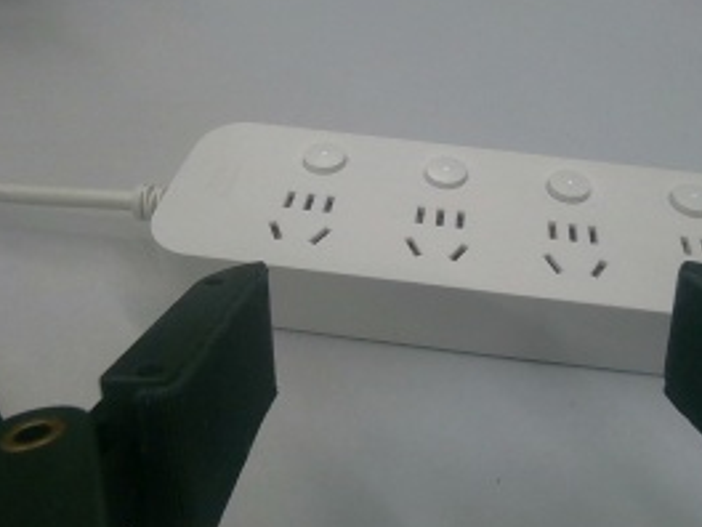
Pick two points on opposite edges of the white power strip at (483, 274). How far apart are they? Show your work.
Actual size: about 7.1 cm
Edge pixels: (475, 353), (497, 152)
Apparent size = sqrt((497 - 475)^2 + (353 - 152)^2) = 202 px
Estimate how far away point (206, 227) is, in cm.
17.4
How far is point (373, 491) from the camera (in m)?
0.15
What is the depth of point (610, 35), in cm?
34.7
